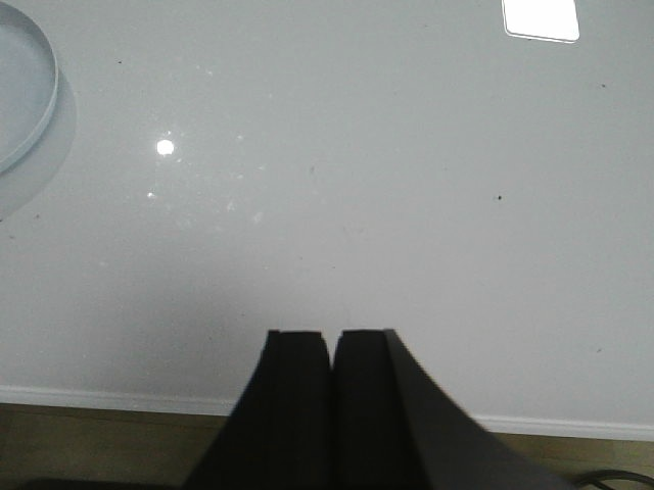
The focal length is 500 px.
1. Does point (x=464, y=26) or point (x=209, y=230) sit farther from the camera? Format: JSON
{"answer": "point (x=464, y=26)"}
2. Does point (x=409, y=448) or point (x=536, y=309) sit farther from the camera? Format: JSON
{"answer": "point (x=536, y=309)"}
3. Report the depth value at point (x=239, y=66). Give it in centimeters. Format: JSON
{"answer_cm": 42.9}
4. Say the depth of point (x=517, y=264). Give it in centimeters. Format: JSON
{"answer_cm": 38.2}
5. If I'm looking through this camera, how far away is point (x=280, y=192) (centimeters)? Format: JSON
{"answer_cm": 38.7}
